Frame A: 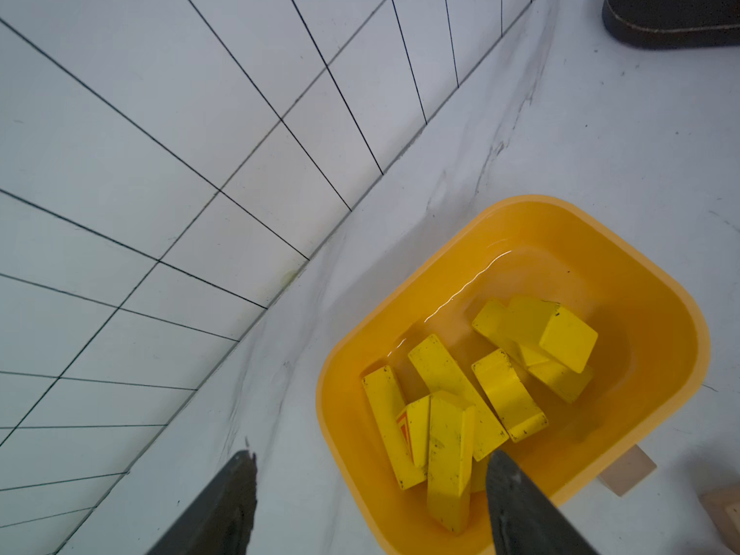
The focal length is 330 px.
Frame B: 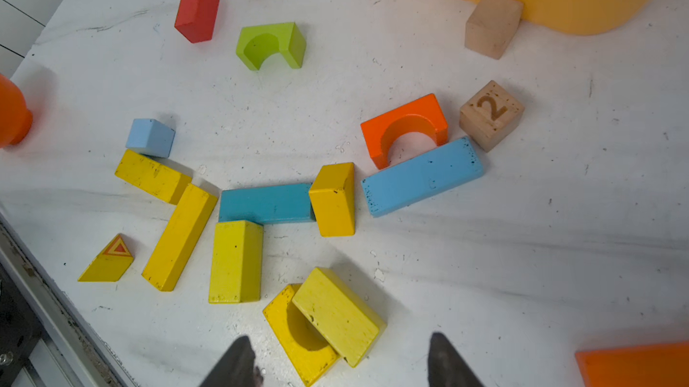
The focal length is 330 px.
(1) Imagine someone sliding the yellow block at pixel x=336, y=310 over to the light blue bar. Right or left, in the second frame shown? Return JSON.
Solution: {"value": "right"}
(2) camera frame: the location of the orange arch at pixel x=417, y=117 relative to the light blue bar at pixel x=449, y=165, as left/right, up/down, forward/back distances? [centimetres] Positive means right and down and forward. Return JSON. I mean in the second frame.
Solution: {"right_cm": -2.3, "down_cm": -3.4, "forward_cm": 0.5}
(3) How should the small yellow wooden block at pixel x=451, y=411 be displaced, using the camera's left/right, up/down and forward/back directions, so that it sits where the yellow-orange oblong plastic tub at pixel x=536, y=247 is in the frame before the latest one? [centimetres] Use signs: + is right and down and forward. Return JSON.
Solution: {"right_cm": 9.0, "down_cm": -11.4, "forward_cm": 5.7}
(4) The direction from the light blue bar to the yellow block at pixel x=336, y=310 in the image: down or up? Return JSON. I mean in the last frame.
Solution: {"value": "down"}
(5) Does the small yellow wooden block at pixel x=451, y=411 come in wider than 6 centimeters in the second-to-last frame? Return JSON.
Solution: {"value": false}
